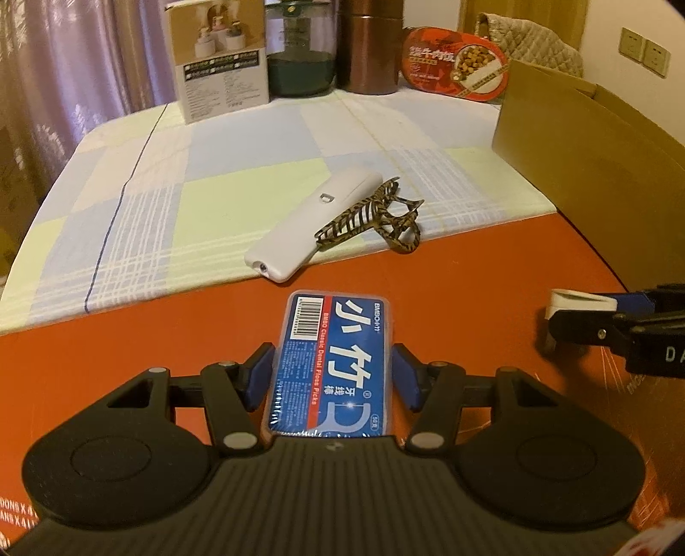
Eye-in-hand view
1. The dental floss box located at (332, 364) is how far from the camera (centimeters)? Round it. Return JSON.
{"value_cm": 14}
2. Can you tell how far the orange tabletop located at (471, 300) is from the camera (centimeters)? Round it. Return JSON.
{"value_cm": 21}
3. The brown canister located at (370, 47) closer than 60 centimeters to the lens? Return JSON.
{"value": true}
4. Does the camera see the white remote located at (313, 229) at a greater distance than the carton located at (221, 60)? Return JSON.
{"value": false}
